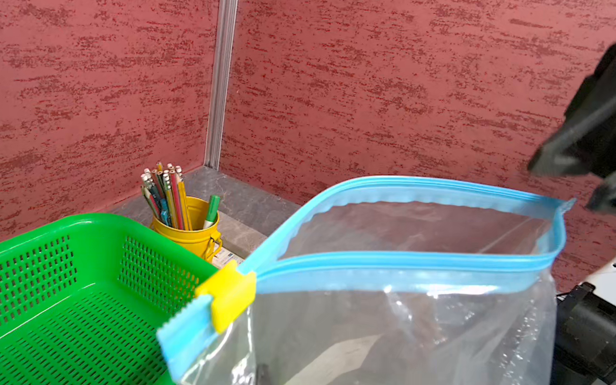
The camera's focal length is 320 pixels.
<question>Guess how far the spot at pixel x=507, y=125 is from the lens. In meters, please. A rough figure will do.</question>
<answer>Estimated at 0.71 m.</answer>
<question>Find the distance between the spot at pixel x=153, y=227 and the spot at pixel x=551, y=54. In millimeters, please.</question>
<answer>The distance is about 739 mm.</answer>
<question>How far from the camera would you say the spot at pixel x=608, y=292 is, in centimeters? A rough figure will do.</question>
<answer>I'd say 44 cm.</answer>
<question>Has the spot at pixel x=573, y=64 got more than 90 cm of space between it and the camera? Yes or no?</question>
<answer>No.</answer>
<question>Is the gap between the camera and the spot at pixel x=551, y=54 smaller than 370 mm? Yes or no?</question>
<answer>No.</answer>
